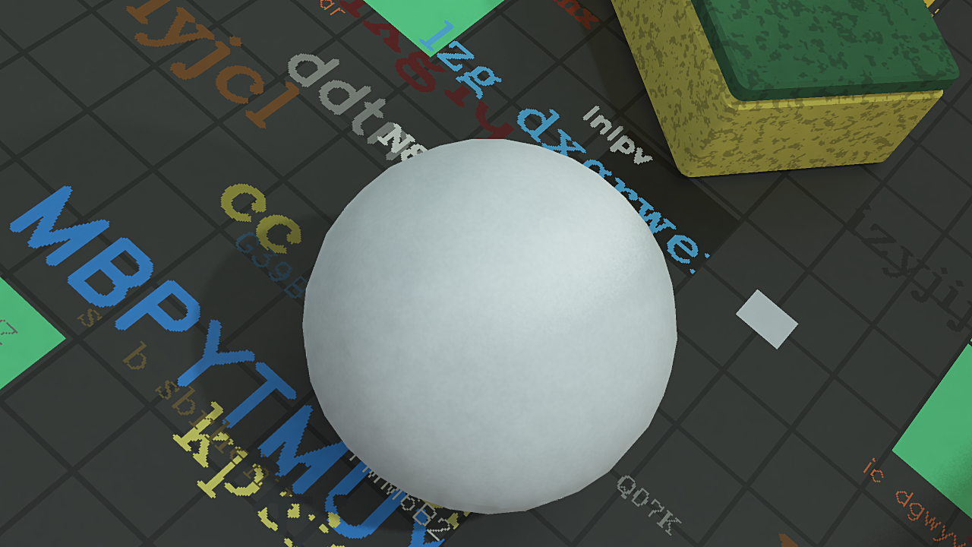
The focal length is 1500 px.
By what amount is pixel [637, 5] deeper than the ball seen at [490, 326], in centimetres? About 11.8 cm.
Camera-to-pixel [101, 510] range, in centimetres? About 26.6 cm.
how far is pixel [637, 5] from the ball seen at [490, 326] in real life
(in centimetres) About 14.3 cm.
